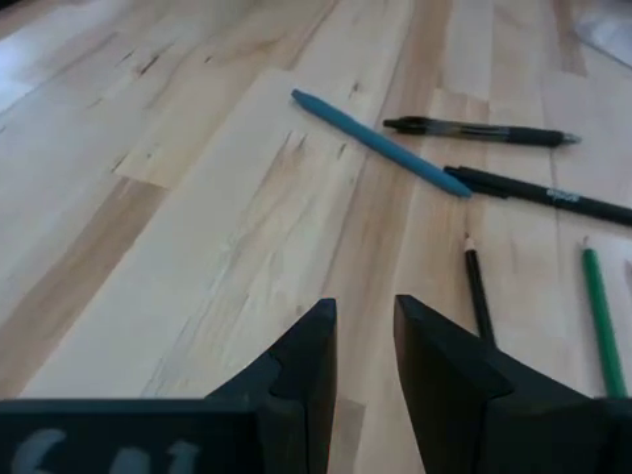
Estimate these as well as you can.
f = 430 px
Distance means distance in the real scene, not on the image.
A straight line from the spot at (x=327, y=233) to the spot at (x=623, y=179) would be 8.5 in long.
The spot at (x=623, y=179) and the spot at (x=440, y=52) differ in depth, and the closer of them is the spot at (x=623, y=179).
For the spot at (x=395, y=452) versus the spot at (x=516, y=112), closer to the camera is the spot at (x=395, y=452).
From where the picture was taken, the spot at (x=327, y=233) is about 9.1 in away.
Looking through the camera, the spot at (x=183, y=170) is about 10.0 in away.
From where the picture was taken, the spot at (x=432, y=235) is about 9.4 in away.
